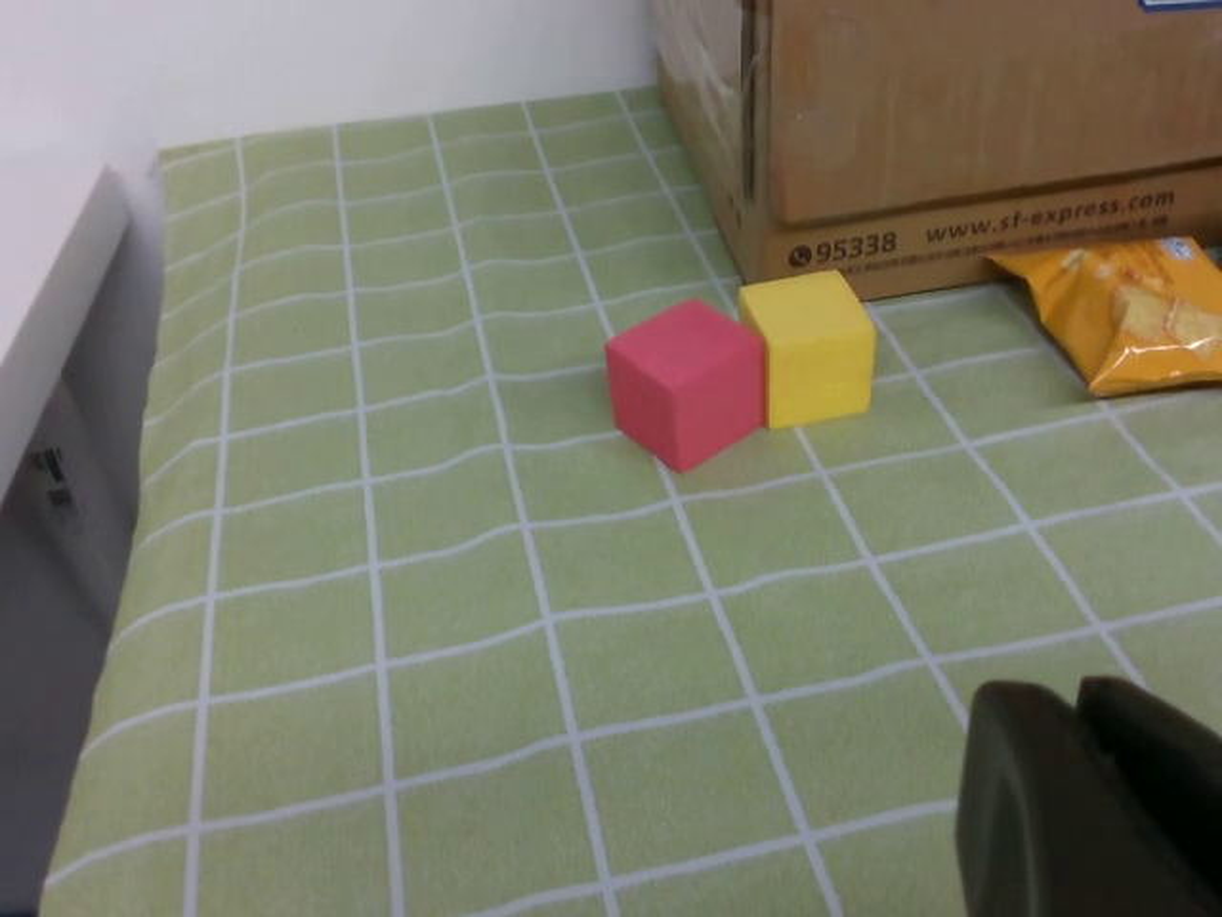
Q1. Laying a cloth over one half of the frame, right or left, which half leaves the yellow block at (812, 319) uncovered?
A) left
B) right
A1. A

Q2. Measuring x from the photo's centre, increasing to the left, is the box at (888, 142)'s horizontal error negative or positive?
A) negative
B) positive
A2. A

Q3. Sweeping the gripper from the image's left edge toward its right edge, which object does it meet first, the pink block at (684, 371) or the orange cracker packet at (1131, 310)?
A) the orange cracker packet
B) the pink block
A3. B

Q4. Drawing a vertical divider line midway between the pink block at (684, 371) and the orange cracker packet at (1131, 310), which side of it is the pink block at (684, 371) on, left or right?
A) right
B) left
A4. B

